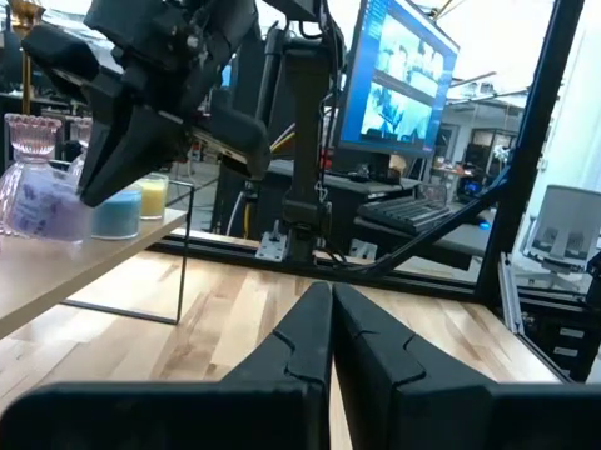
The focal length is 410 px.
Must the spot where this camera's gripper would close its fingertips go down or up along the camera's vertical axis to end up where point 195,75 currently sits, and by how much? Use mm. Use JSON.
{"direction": "up", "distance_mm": 123}

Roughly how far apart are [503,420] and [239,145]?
0.956 feet

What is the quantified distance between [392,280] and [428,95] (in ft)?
2.602

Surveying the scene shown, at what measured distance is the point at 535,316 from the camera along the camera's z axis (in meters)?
0.730

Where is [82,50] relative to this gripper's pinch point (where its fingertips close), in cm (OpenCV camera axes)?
(-14.6, -13.0, 14.2)

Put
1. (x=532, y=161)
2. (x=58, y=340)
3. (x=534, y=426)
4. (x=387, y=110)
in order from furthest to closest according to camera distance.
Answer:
(x=387, y=110) → (x=532, y=161) → (x=58, y=340) → (x=534, y=426)

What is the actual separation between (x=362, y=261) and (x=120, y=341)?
50.5 centimetres

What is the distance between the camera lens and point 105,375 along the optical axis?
393 millimetres

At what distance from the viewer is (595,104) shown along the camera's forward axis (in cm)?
317.7

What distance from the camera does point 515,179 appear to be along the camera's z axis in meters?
0.696

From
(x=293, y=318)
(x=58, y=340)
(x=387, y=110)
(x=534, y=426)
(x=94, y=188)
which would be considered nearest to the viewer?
(x=534, y=426)

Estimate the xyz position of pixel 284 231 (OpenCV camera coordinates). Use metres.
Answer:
(-0.033, 0.014, 0.846)

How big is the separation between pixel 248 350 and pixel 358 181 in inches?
28.87

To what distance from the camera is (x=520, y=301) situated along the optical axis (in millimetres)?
729

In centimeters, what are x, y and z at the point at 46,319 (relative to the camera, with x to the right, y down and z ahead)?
(-29.9, 11.2, 47.0)

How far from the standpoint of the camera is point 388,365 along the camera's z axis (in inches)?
2.50

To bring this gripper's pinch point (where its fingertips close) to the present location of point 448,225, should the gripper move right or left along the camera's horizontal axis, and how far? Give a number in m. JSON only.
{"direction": "right", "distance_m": 0.261}

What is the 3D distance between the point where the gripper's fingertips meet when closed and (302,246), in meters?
0.658

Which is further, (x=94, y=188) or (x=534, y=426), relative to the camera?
(x=94, y=188)

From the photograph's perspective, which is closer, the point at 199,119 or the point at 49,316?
the point at 199,119

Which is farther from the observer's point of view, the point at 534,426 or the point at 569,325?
the point at 569,325

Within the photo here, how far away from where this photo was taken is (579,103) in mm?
3208

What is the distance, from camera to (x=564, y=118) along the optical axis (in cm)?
325.8

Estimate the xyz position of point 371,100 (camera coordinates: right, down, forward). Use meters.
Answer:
(0.181, -0.320, 1.047)

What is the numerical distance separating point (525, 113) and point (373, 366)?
2.426 ft

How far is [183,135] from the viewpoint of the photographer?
29.1cm

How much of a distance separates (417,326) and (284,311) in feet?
0.673
